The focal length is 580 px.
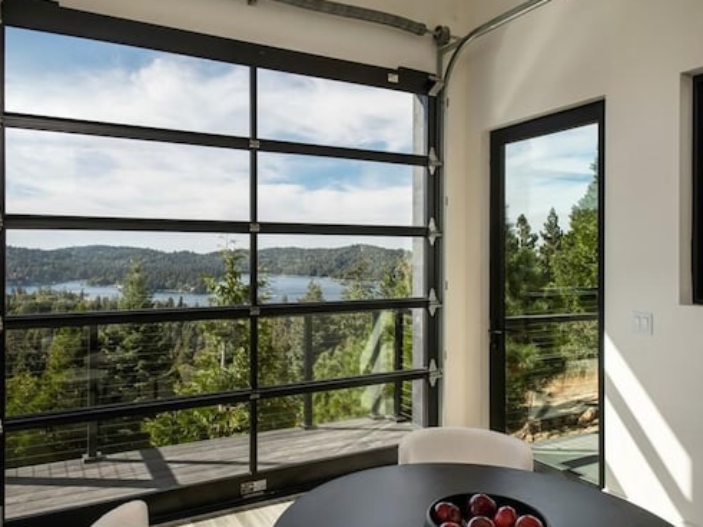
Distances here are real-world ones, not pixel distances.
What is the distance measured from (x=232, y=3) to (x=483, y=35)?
1792 millimetres

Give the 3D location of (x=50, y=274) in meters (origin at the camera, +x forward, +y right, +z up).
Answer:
(3.02, -1.58, -0.06)

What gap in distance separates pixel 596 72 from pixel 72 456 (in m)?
3.66

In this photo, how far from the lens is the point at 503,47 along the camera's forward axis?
4060mm

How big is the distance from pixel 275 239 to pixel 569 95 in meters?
2.02

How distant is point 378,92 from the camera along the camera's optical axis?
407cm

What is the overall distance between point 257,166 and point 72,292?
1.27 metres

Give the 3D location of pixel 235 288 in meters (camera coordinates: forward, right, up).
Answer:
(3.52, -0.71, -0.15)

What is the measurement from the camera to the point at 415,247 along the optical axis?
4257 mm

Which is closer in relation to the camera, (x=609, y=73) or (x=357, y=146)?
(x=609, y=73)

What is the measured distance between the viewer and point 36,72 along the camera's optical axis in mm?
2999

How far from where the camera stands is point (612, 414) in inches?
128

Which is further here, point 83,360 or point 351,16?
point 351,16

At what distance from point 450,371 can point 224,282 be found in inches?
72.9

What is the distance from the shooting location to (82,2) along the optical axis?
3090mm

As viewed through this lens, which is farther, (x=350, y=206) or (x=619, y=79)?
(x=350, y=206)

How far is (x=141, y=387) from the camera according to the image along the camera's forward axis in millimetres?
3254

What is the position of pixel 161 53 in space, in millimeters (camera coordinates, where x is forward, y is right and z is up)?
(3316, -1090, 1200)

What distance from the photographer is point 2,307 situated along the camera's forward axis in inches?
114

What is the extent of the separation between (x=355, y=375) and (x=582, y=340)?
1479 mm

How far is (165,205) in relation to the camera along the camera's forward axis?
130 inches
